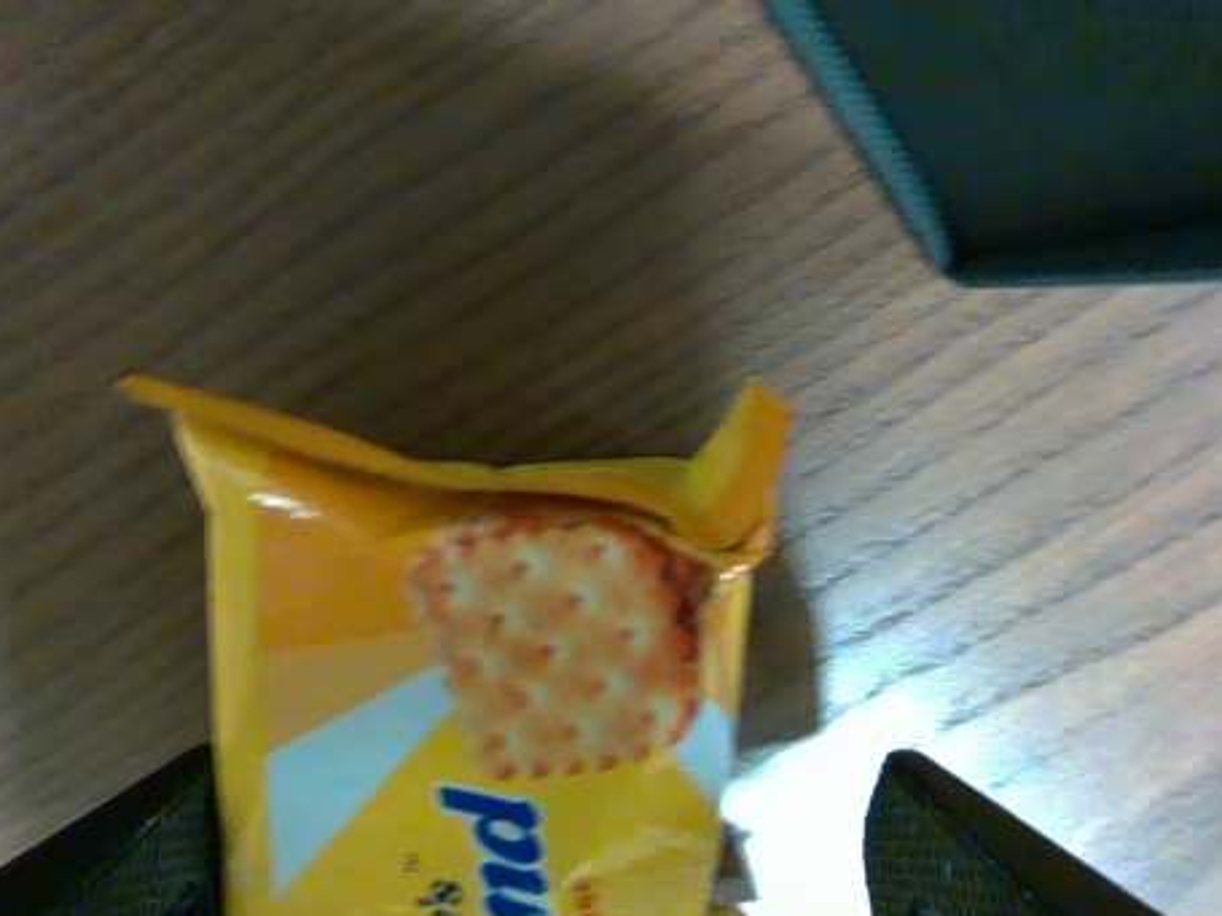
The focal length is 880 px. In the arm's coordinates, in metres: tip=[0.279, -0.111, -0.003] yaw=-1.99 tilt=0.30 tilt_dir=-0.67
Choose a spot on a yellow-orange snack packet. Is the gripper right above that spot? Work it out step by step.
Yellow-orange snack packet: at (479, 616)
Where the gripper would land: (544, 792)
Offset right in the image ≈ -0.007 m
Offset up in the image ≈ 0.025 m
Image right, in the arm's axes = (cos(yaw), sin(yaw)) = (cos(-1.99), sin(-1.99)) = (-0.407, -0.913)
Image up, in the arm's axes = (-sin(yaw), cos(yaw)) = (0.913, -0.407)
Move = offset right × image right + offset up × image up = -0.007 × (-0.407, -0.913) + 0.025 × (0.913, -0.407) = (0.026, -0.004) m
Goal = tip + move = (0.279, -0.111) + (0.026, -0.004) = (0.305, -0.115) m
Length of the move = √(0.026² + (-0.004)²) = 0.026 m
Lined up (within 0.02 m)? 0.026 ≥ 0.02, so no
